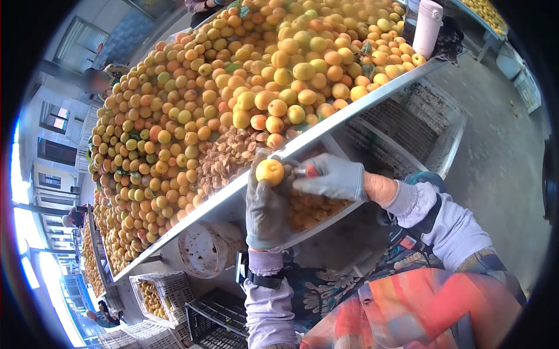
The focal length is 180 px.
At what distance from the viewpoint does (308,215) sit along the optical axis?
0.703 meters

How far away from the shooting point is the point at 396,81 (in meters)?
0.302

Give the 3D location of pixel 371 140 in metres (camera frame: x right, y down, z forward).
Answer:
(0.322, -0.146, 0.599)

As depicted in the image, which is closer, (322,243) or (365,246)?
(365,246)

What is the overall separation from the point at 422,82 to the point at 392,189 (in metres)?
0.600

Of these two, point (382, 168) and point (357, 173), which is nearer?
point (357, 173)

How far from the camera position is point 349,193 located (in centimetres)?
24.2

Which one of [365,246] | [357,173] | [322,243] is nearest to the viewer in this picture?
[357,173]

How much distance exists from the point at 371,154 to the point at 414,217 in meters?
0.562

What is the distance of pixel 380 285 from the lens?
0.246 m

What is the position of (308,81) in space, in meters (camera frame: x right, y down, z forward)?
(0.056, -0.232, 0.374)

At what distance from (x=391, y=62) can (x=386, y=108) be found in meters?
0.443

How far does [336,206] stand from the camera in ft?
2.121

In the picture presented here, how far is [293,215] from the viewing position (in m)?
0.745

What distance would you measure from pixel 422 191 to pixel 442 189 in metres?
0.100

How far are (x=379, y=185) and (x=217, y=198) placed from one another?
1.154ft

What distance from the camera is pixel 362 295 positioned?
24.5 cm

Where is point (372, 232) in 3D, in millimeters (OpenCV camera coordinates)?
(384, 227, 688)

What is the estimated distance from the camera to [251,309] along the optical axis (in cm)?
27.9

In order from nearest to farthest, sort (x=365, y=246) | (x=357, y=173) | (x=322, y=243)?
1. (x=357, y=173)
2. (x=365, y=246)
3. (x=322, y=243)

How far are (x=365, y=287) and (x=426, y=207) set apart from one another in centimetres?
18.4

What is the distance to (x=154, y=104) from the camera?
40.7 centimetres
